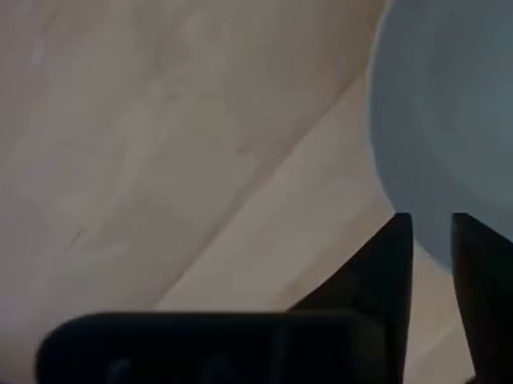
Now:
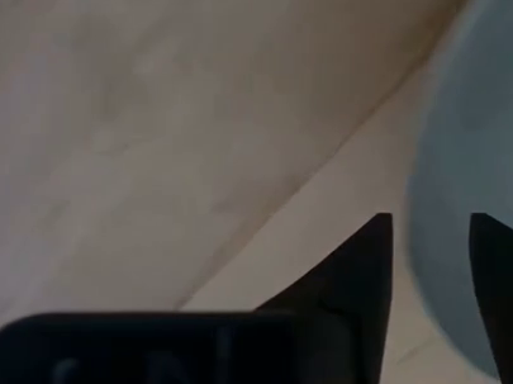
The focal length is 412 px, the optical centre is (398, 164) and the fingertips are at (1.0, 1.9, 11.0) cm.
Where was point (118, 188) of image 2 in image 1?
[165, 133]
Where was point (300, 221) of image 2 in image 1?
[310, 160]
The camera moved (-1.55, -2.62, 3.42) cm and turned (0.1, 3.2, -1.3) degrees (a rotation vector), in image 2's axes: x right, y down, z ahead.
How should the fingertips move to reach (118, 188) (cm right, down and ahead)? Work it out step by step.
Same point in image 1: (165, 133)
Lens distortion: small
Corrected for the turn = (165, 133) rotated by (-0.1, -3.2, 1.3) degrees = (134, 127)
Disparity in y = 127 - 188 = -61 px
Pixels from centre = 127 - 164 = -37 px
Depth = (focal length × move down - pixels from centre × move ahead) / disparity = (412 × (-2.62) - (-37) × 3.42) / (-61) = (-1079.44 - (-126.54)) / (-61) = -952.9 / (-61) = 15.6 cm
Right of the camera = (x - centre x) × depth / focal length = (118 - 398) × 15.6 / 412 = -10.6 cm
Down from the camera = (y - centre y) × depth / focal length = (188 - 164) × 15.6 / 412 = 0.9 cm
Offset = (right, down, depth) - fingertips = (-10.6, 0.9, 15.6) - (1.0, 1.9, 11.0) = (-11.6, -1.0, 4.6) cm
Is that point where the fingertips would close? no
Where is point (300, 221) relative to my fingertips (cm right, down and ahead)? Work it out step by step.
Same point in image 1: (310, 160)
Lens distortion: small
Corrected for the turn = (310, 160) rotated by (-0.1, -3.2, 1.3) degrees = (286, 158)
Disparity in y = 158 - 221 = -63 px
Pixels from centre = 158 - 164 = -6 px
Depth = (focal length × move down - pixels from centre × move ahead) / disparity = (412 × (-2.62) - (-6) × 3.42) / (-63) = (-1079.44 - (-20.52)) / (-63) = -1058.92 / (-63) = 16.8 cm
Right of the camera = (x - centre x) × depth / focal length = (300 - 398) × 16.8 / 412 = -4.0 cm
Down from the camera = (y - centre y) × depth / focal length = (221 - 164) × 16.8 / 412 = 2.3 cm
Offset = (right, down, depth) - fingertips = (-4.0, 2.3, 16.8) - (1.0, 1.9, 11.0) = (-5.0, 0.4, 5.8) cm
Is that point where the fingertips would close? no
